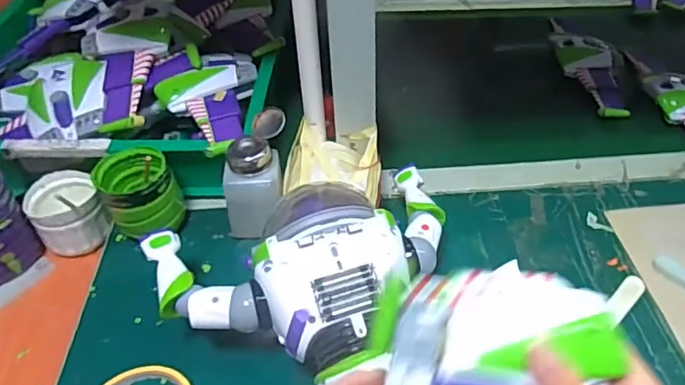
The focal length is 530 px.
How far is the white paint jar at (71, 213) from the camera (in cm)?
53.2
